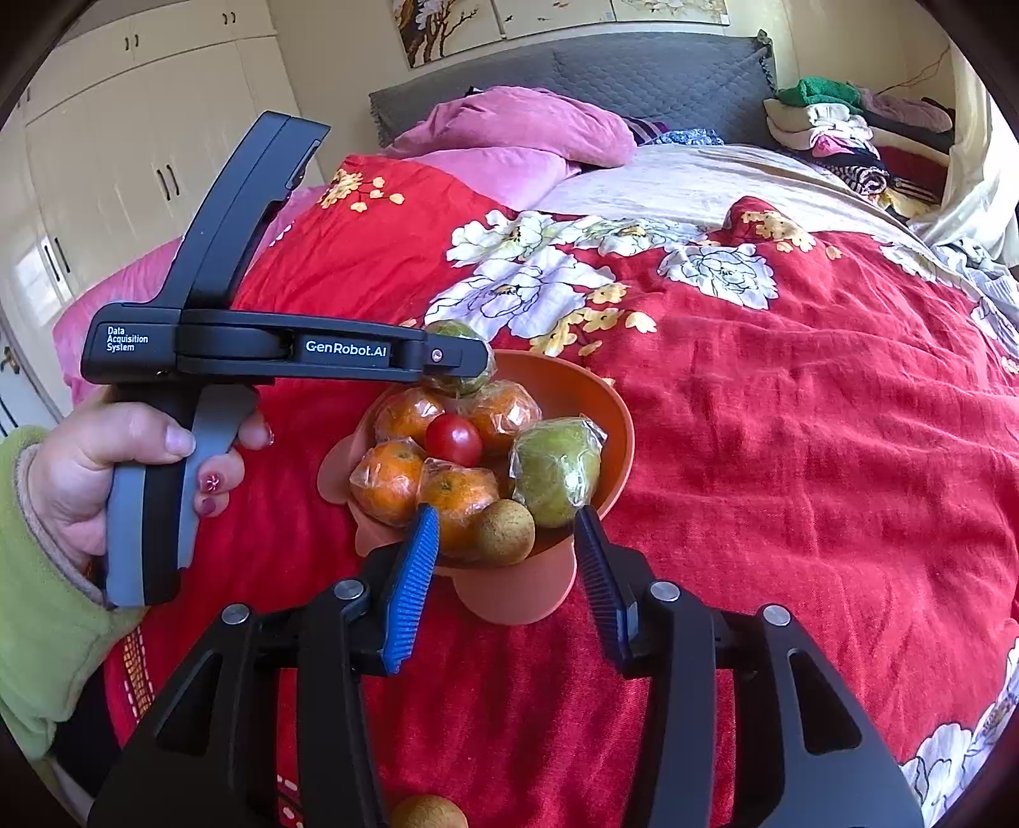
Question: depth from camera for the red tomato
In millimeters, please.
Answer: 175 mm

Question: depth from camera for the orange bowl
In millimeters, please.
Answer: 177 mm

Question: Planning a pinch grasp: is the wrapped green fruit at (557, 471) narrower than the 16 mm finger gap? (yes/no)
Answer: No

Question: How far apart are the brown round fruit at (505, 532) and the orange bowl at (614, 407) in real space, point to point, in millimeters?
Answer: 80 mm

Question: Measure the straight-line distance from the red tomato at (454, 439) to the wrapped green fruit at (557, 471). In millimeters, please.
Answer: 52 mm

